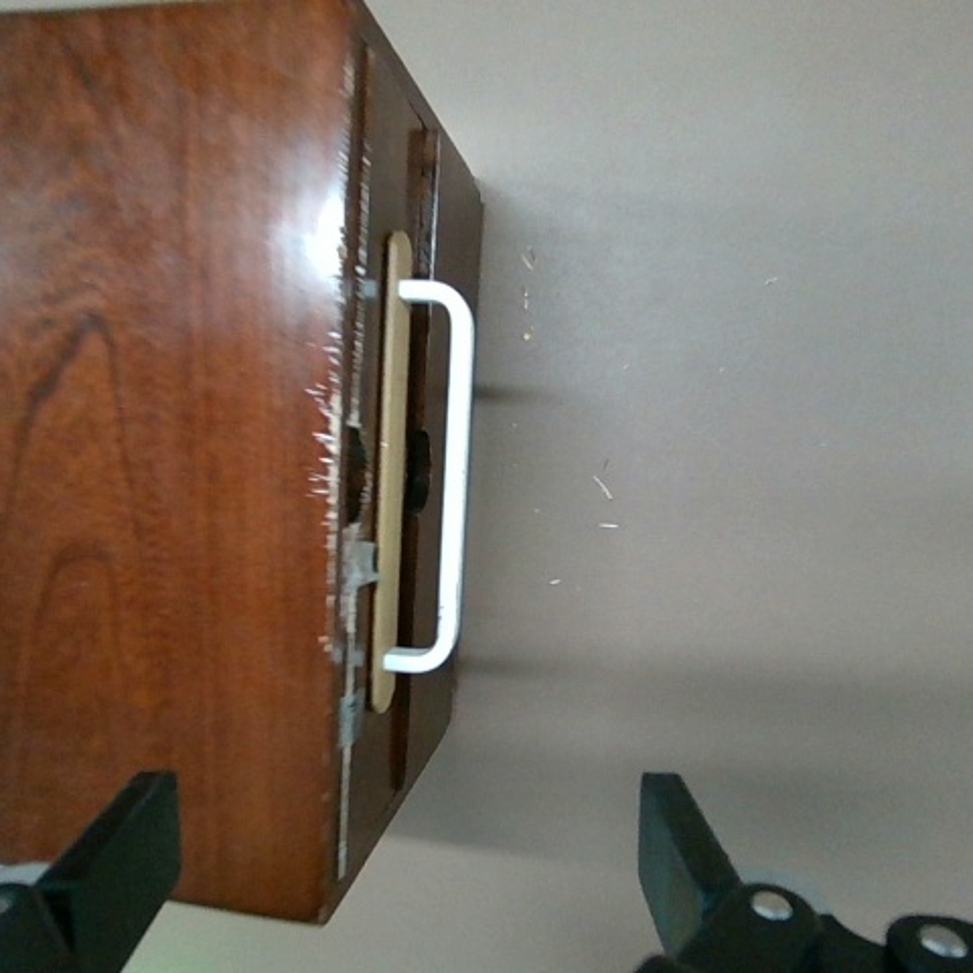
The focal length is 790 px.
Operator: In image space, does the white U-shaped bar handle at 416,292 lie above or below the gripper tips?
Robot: above
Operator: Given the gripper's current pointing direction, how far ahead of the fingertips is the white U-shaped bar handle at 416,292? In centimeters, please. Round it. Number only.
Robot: 17
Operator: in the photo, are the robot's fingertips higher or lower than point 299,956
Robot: higher
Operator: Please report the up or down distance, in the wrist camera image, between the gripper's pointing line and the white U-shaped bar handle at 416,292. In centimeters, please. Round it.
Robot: up by 13
